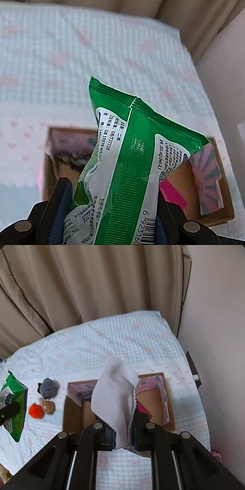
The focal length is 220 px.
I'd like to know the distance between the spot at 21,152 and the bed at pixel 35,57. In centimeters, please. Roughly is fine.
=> 25 cm
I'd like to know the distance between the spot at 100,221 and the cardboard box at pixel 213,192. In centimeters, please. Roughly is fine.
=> 37 cm
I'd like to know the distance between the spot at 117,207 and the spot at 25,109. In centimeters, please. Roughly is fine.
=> 40 cm
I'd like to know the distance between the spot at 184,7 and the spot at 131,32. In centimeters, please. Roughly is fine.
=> 33 cm
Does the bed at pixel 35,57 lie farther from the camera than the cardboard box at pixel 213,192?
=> Yes
